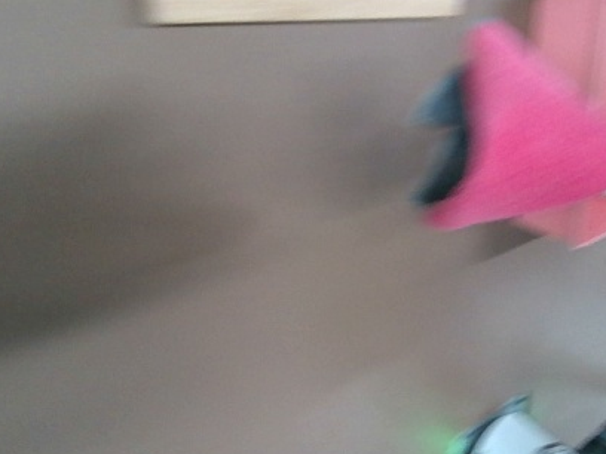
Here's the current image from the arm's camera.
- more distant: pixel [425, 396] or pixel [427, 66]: Pixel [425, 396].
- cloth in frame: Yes.
